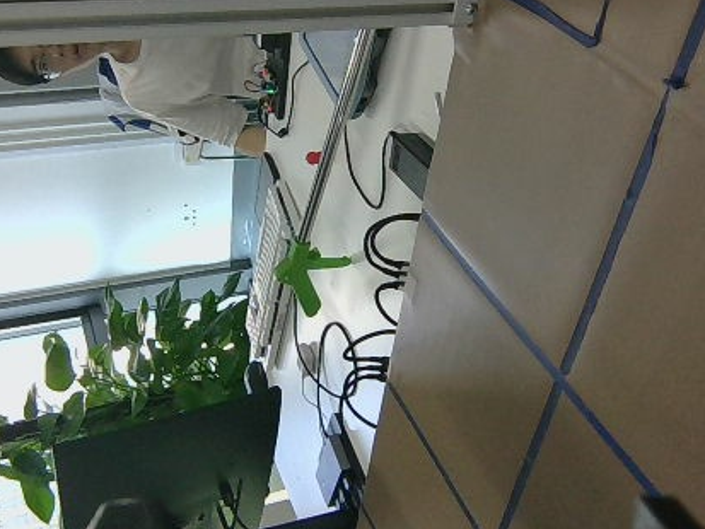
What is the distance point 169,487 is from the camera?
1.163 metres

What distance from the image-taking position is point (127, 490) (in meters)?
1.130

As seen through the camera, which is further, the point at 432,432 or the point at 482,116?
the point at 432,432

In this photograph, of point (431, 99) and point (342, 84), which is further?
point (342, 84)

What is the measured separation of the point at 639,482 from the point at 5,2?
20.95 inches

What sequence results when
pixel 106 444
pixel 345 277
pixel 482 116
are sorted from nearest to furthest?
pixel 482 116
pixel 106 444
pixel 345 277

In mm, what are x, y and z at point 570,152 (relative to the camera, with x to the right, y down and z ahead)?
(157, -80, 573)

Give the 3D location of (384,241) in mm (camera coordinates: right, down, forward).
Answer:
(41, -29, 1002)

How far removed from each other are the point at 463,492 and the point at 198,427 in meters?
0.436

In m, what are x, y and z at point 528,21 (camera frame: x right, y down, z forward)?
(0.132, -0.182, 0.592)

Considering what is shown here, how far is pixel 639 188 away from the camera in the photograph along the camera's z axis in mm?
519

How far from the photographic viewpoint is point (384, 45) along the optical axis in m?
0.967

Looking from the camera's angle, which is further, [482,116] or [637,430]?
[482,116]

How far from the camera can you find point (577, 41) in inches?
21.57

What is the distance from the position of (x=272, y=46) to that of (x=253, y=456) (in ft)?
2.132

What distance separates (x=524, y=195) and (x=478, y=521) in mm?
344

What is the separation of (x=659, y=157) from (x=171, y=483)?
2.918 ft

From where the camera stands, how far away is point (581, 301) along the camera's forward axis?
591 mm

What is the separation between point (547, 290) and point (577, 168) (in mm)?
106

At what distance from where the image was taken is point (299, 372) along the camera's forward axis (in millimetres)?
1479

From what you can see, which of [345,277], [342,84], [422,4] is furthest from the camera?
[345,277]

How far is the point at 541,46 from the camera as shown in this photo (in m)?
0.583

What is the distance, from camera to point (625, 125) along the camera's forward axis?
521 millimetres
